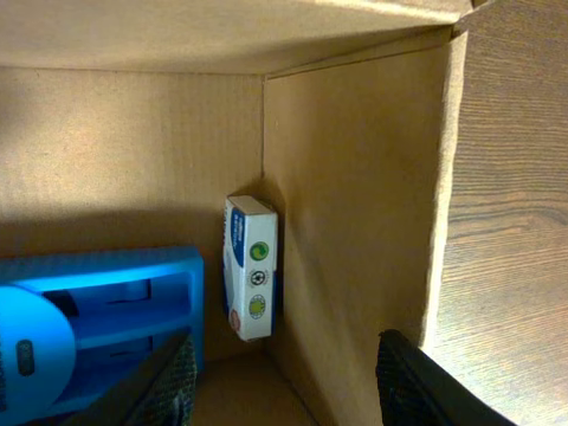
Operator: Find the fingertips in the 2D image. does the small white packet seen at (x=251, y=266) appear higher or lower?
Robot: higher
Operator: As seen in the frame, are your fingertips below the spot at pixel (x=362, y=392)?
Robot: no
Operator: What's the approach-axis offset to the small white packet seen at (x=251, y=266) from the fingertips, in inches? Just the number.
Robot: 1.9
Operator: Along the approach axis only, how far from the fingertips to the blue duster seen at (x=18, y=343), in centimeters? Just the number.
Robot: 1.8
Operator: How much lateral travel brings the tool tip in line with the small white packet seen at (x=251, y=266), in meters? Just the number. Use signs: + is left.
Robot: +0.014
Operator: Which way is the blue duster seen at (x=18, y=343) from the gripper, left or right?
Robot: left
